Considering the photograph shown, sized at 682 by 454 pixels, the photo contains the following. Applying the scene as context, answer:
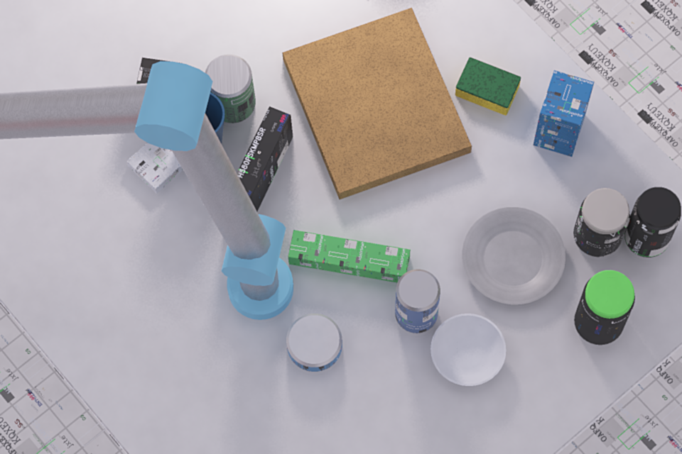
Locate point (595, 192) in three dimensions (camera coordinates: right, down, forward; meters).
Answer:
(0.384, -0.052, 2.843)

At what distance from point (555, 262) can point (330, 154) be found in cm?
39.0

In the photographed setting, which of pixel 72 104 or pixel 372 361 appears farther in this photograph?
pixel 372 361

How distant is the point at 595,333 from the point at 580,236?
0.16m

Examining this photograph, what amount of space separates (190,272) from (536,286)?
53.6 centimetres

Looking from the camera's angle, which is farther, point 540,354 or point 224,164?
point 540,354

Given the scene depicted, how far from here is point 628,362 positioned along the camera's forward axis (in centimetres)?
287.5

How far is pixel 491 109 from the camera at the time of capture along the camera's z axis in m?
3.01

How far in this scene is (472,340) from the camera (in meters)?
2.89

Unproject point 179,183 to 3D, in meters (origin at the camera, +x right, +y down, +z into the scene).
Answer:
(-0.256, -0.069, 2.984)

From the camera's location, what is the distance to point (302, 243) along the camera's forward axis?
2.91 meters

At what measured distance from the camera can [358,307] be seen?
114.58 inches

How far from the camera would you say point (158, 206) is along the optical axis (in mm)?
2971

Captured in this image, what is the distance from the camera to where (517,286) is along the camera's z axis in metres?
2.91

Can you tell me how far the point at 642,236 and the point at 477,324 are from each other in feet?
0.93

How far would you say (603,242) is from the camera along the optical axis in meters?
2.86
